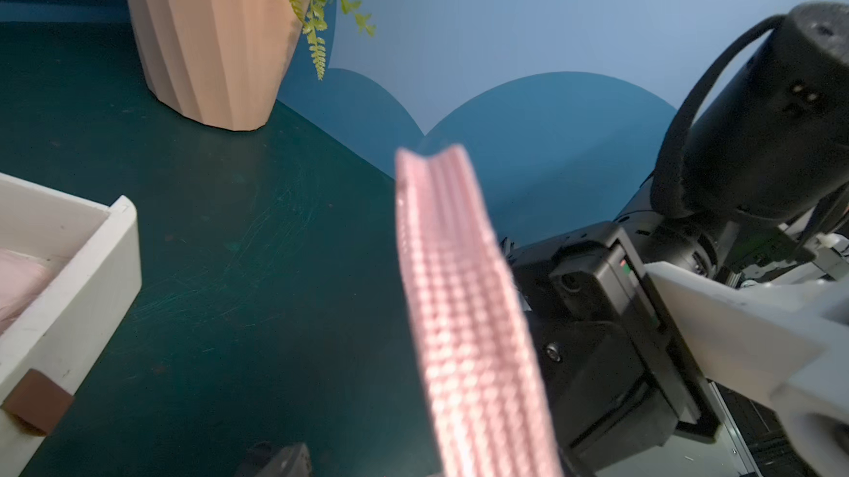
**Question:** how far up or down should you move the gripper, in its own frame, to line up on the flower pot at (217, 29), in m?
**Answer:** 0.140 up

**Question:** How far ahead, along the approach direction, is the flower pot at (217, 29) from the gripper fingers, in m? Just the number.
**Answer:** 0.360

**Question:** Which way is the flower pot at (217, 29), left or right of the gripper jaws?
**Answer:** left

